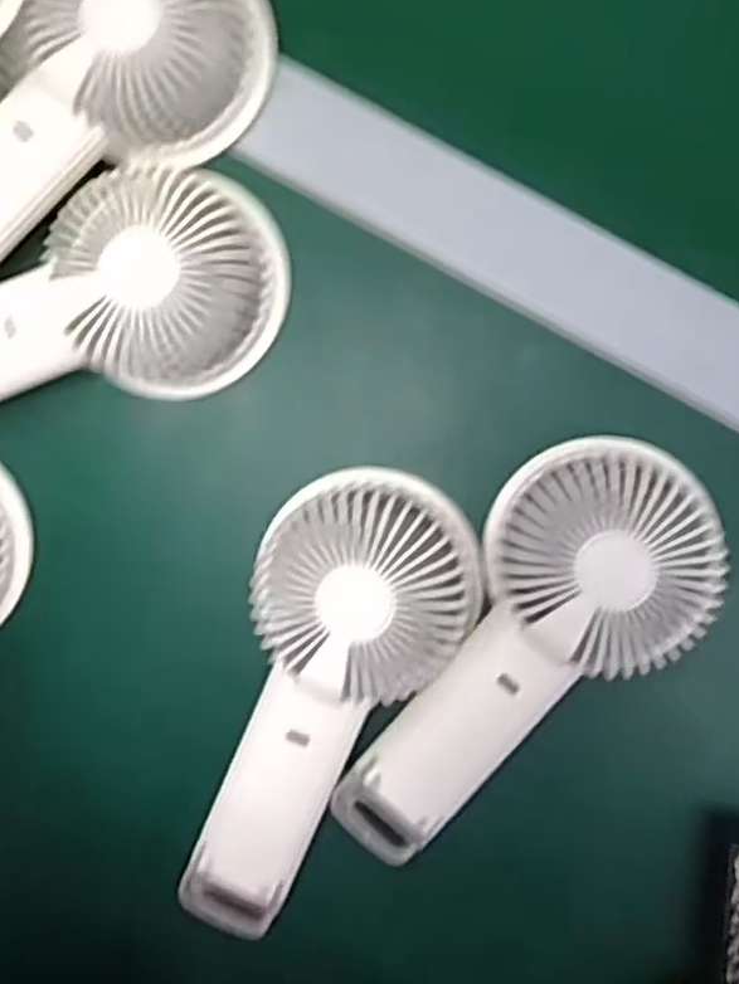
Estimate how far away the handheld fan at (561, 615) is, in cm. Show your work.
Endpoints: (331, 799), (716, 506)
Real size: about 18.3 cm
Apparent size = sqrt((716 - 331)^2 + (799 - 506)^2) = 484 px
Focal length: about 850 px
Depth = focal length * real size / apparent size = 850 * 18.3 / 484 = 32.1 cm
